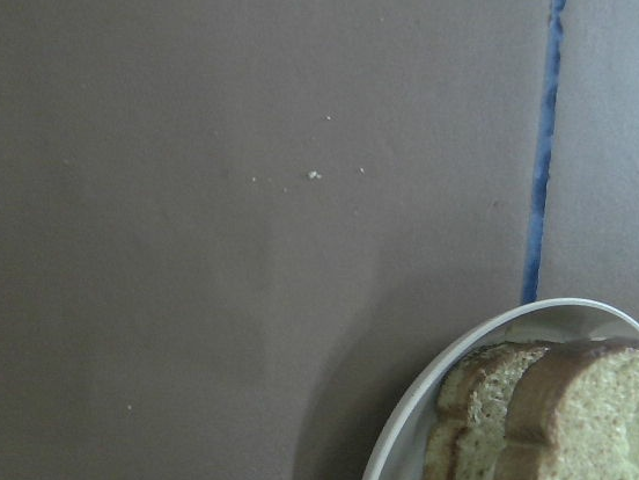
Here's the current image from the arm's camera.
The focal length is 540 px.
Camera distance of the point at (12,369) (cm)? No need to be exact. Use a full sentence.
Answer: The point at (12,369) has a depth from the camera of 18 cm.
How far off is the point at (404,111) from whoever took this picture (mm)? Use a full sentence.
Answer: Along the camera's viewing axis, the point at (404,111) is 236 mm out.
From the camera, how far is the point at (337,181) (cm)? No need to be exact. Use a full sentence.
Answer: Looking through the camera, the point at (337,181) is about 22 cm away.
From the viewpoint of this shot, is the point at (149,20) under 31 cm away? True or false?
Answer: True.
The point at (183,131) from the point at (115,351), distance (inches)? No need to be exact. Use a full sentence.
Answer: Between the point at (183,131) and the point at (115,351), the distance is 3 in.
